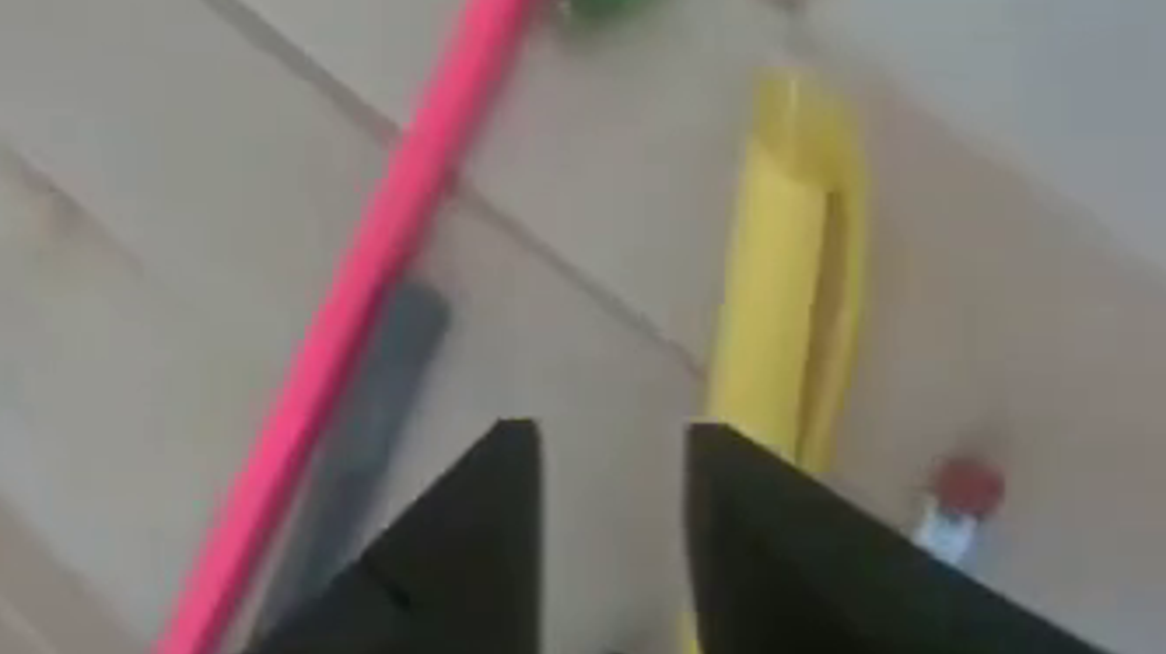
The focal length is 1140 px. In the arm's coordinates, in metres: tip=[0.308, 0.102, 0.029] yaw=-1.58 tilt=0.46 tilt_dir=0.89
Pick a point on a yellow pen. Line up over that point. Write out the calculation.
Yellow pen: at (782, 299)
Where the gripper would land: (707, 390)
Gap right in the picture: about 0.010 m
Gap up in the picture: about 0.013 m
Picture right, in the arm's axes = (cos(yaw), sin(yaw)) = (cos(-1.58), sin(-1.58)) = (-0.009, -1.000)
Picture up, in the arm's axes = (-sin(yaw), cos(yaw)) = (1.000, -0.009)
Move = gap right * picture right + gap up * picture up = 0.010 * (-0.009, -1.000) + 0.013 * (1.000, -0.009) = (0.013, -0.010) m
Goal = tip + move = (0.308, 0.102) + (0.013, -0.010) = (0.321, 0.092) m
Length of the move = sqrt(0.013^2 + (-0.010)^2) = 0.016 m
Lined up to begin with (within 0.02 m)? 0.016 < 0.02, so yes
